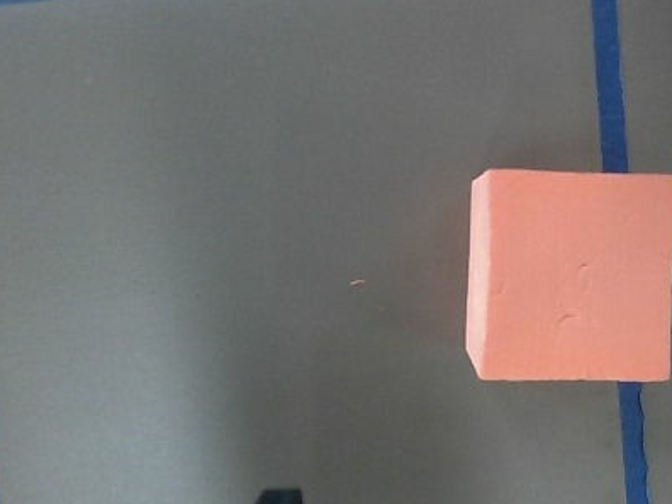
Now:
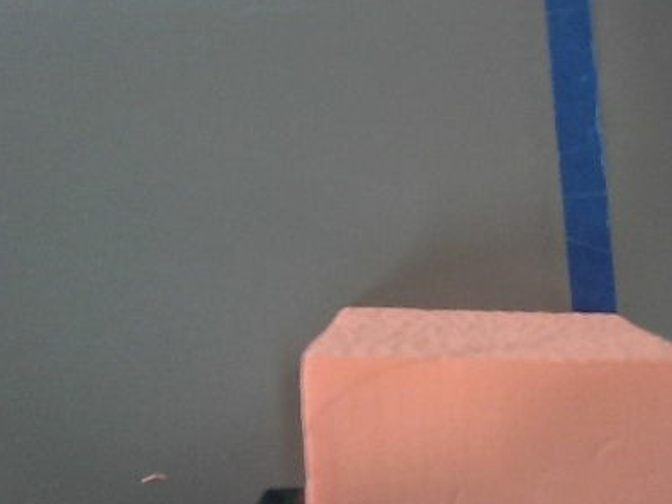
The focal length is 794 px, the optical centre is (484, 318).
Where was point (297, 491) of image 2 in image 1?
[456, 270]
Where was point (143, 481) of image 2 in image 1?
[351, 285]
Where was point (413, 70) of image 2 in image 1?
[513, 43]
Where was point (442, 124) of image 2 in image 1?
[529, 74]
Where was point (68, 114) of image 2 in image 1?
[318, 65]
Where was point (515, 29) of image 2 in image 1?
[571, 20]
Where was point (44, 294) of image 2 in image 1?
[300, 170]
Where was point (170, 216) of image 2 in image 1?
[373, 125]
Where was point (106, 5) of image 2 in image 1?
[342, 4]
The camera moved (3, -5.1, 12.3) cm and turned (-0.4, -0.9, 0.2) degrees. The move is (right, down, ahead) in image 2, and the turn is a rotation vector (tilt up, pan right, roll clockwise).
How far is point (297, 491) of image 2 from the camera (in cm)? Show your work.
Same point in image 1: (456, 270)
Lens distortion: small
With the camera's turn undone = (456, 270) rotated by (0.4, 0.9, -0.2) degrees = (468, 265)
Shift in y = 265 − 491 = -226 px
Pixels from centre = 265 − 318 = -53 px
Depth = (focal length × move down − pixels from centre × move ahead) ÷ shift = (794 × (-5.1) − (-53) × 12.3) ÷ (-226) = (-4049.4 − (-651.9)) ÷ (-226) = -3397.5 ÷ (-226) = 15.0 cm
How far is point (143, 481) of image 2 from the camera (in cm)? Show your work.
Same point in image 1: (351, 285)
Lens distortion: small
With the camera's turn undone = (351, 285) rotated by (0.4, 0.9, -0.2) degrees = (364, 280)
Shift in x = 364 − 143 = 221 px
Pixels from centre = 364 − 484 = -120 px
Depth = (focal length × move right − pixels from centre × move ahead) ÷ shift = (794 × 3 − (-120) × 12.3) ÷ 221 = (2382 − (-1476)) ÷ 221 = 3858 ÷ 221 = 17.5 cm
